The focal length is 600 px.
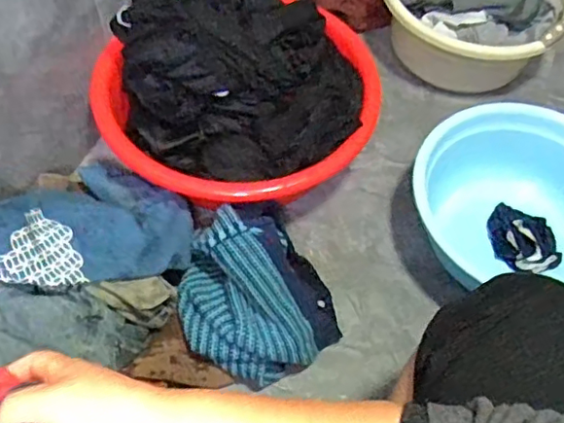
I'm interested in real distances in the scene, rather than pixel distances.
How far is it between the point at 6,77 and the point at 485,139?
2.490ft

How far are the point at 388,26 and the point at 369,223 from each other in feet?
1.58

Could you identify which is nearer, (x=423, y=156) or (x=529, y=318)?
(x=529, y=318)

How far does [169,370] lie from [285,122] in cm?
41.3

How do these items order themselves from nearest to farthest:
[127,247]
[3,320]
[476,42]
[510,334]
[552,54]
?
[510,334] → [3,320] → [127,247] → [476,42] → [552,54]

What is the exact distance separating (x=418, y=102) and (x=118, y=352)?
2.691ft

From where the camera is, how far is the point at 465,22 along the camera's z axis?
1.13 m

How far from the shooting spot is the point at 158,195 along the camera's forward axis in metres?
0.97

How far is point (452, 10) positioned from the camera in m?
1.14

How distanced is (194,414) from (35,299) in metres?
0.48

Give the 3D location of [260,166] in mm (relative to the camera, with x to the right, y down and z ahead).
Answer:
(-34, -69, 934)

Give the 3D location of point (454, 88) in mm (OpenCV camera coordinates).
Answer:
(362, -256, 1244)

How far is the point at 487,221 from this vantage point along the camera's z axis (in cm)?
105.7

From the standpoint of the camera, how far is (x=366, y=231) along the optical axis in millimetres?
1045

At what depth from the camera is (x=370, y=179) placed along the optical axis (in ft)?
3.62

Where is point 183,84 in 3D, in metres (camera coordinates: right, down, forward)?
(-0.152, -0.197, 0.941)

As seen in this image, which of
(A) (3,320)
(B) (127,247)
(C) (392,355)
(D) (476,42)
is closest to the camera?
(A) (3,320)

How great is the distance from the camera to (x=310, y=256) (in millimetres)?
1011

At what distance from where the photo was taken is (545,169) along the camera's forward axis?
1.02 metres

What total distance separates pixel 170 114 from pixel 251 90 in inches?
5.20

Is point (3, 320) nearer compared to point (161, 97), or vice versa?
point (3, 320)

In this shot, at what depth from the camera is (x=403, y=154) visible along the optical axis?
3.807 ft

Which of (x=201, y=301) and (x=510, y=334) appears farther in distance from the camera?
(x=201, y=301)
